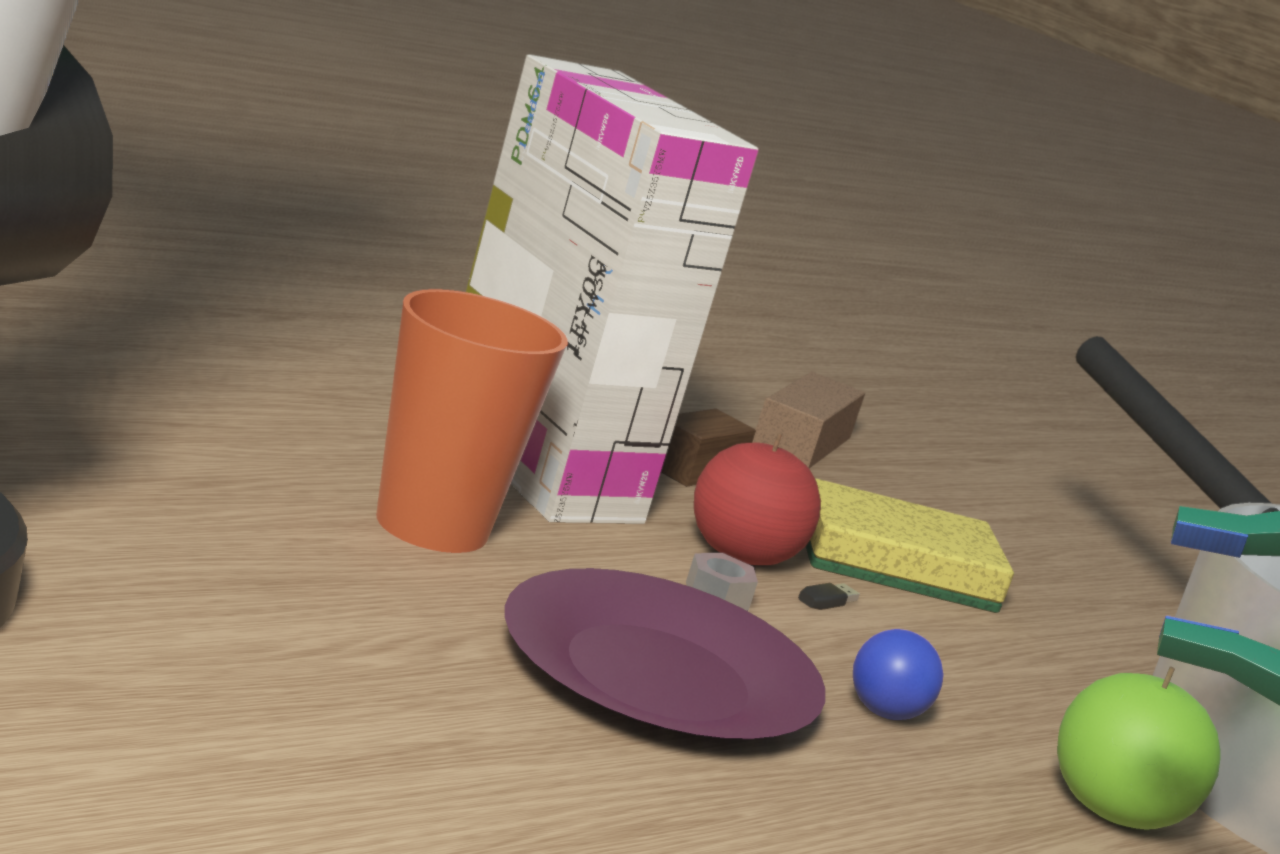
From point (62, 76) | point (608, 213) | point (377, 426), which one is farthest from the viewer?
point (377, 426)

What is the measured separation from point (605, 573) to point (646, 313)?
0.143m

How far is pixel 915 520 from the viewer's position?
107.6 cm

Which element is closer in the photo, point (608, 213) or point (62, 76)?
point (62, 76)

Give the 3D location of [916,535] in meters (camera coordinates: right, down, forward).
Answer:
(0.157, 0.061, 1.053)

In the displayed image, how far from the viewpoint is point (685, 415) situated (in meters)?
1.121

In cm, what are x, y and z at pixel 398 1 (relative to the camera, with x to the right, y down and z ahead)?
(-33.2, -58.4, 255.2)

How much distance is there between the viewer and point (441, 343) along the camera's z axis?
2.876ft

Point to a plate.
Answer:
[665,653]

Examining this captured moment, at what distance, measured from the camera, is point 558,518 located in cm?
99.5

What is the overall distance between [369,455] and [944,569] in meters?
0.325

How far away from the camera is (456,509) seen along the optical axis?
0.912 m

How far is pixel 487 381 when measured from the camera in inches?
34.69

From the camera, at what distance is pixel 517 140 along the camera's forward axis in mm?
1038

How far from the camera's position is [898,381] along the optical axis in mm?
1450

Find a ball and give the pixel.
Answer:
(897,674)

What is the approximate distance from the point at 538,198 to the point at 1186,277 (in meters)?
1.424

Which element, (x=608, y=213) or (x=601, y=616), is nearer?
(x=601, y=616)

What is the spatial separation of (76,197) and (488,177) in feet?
3.382
